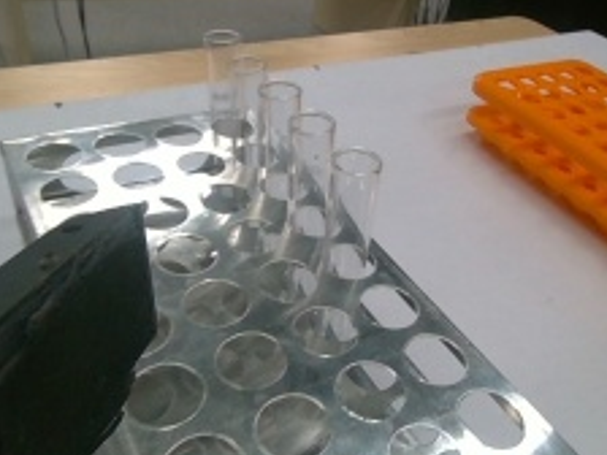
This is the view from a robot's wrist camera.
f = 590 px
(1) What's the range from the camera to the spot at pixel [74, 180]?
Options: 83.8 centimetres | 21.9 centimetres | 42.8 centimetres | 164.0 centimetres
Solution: 21.9 centimetres
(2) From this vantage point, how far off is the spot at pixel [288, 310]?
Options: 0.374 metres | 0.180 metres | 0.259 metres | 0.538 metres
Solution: 0.180 metres
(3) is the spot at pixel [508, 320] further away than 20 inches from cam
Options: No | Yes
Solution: No
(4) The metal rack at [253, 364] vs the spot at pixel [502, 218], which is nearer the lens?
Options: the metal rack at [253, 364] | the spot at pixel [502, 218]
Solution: the metal rack at [253, 364]
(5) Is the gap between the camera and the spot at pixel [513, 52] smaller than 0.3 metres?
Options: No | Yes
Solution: No
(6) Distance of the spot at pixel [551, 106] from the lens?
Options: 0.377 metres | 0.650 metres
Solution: 0.377 metres
